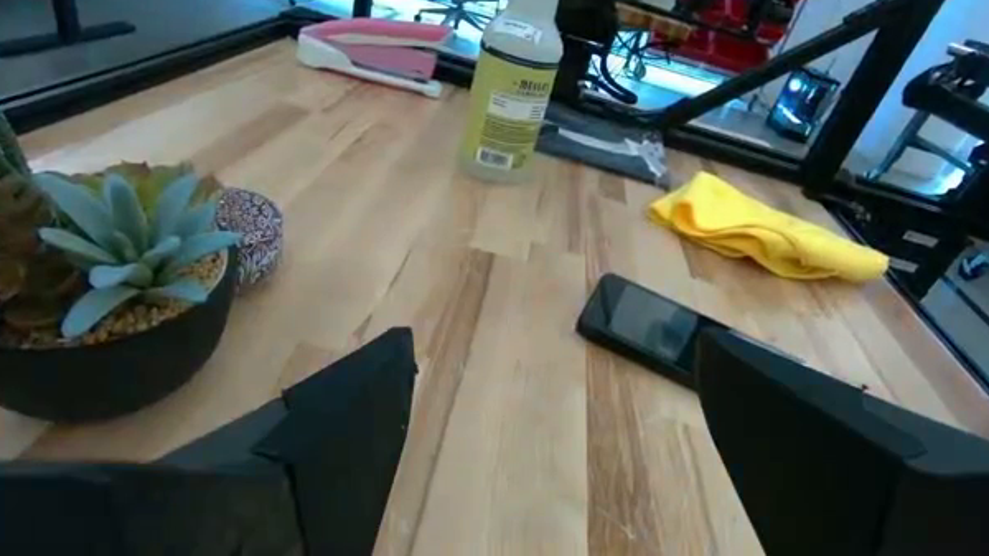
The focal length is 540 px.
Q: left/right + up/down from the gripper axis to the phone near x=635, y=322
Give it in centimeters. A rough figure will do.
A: right 8 / down 12
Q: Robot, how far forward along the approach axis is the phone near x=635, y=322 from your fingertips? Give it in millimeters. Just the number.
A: 253
